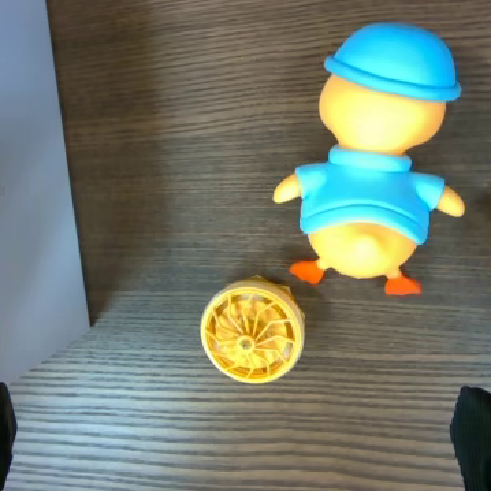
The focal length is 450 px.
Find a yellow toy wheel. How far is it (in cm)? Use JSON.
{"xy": [255, 319], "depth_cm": 21.7}
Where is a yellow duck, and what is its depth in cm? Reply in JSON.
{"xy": [369, 201], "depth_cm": 17.6}
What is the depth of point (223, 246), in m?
0.237
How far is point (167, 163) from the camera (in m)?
0.236
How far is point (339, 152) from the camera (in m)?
0.189
